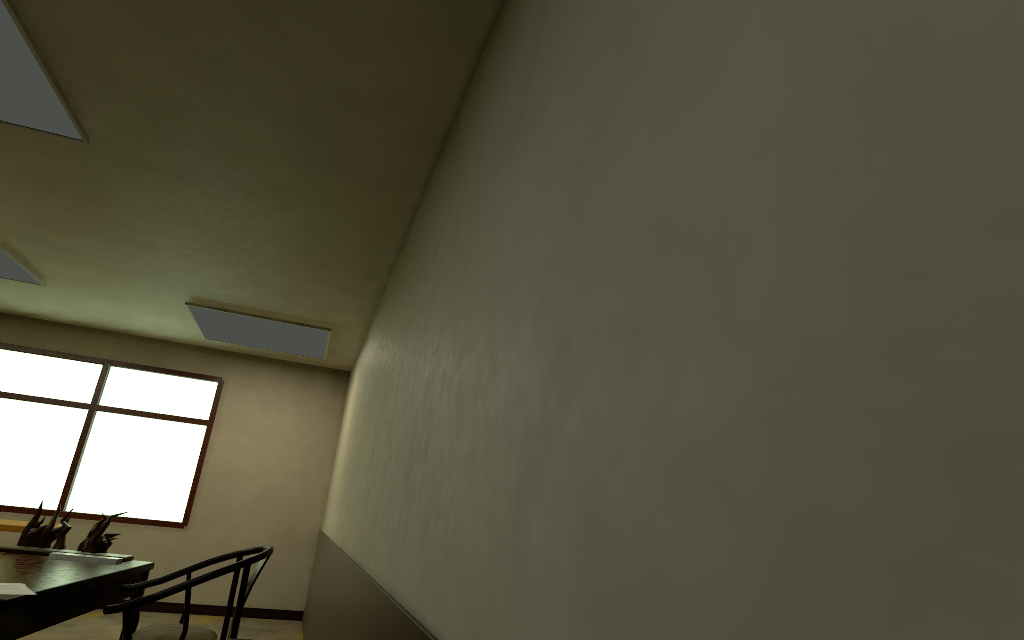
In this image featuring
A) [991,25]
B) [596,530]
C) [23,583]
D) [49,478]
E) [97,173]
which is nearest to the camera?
[991,25]

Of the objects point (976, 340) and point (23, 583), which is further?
point (23, 583)

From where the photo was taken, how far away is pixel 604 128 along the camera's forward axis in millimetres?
936

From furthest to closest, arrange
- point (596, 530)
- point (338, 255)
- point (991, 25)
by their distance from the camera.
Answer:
point (338, 255), point (596, 530), point (991, 25)

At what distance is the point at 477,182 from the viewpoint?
1.869m

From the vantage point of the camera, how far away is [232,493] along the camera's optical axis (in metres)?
6.897

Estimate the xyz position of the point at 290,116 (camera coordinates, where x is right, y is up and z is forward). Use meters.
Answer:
(-0.981, 0.902, 2.764)

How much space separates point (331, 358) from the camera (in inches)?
280.15

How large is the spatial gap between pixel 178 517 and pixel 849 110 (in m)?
7.706

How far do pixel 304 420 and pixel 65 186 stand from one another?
164.67 inches

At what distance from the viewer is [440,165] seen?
2.864 metres

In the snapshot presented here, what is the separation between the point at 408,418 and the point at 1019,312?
208.7 centimetres

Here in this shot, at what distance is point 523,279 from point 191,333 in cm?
648.9

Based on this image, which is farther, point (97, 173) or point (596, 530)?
point (97, 173)

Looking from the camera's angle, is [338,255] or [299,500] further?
[299,500]

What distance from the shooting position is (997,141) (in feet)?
1.137

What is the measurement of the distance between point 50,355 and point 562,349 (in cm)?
765.5

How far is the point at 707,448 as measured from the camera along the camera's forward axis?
1.781 feet

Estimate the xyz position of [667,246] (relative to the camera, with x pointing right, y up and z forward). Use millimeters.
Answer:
(170, 80, 681)

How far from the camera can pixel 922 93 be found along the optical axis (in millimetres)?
401

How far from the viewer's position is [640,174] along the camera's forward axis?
2.570 feet

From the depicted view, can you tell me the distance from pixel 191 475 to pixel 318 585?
2590 mm

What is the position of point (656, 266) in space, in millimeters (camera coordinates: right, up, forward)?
(161, 60, 696)
